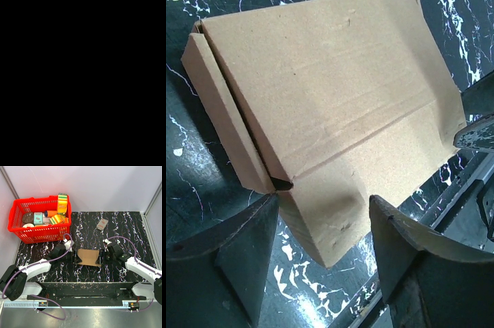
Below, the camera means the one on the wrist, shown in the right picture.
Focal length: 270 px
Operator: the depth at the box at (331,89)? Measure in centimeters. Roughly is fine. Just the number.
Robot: 15
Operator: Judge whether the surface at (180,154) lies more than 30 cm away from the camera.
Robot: No
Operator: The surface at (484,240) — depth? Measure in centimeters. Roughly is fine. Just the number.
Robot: 40
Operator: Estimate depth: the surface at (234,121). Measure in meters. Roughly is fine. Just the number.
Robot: 0.14
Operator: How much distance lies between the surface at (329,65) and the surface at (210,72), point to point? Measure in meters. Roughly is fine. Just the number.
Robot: 0.07
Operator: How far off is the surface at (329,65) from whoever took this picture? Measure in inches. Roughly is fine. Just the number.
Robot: 6
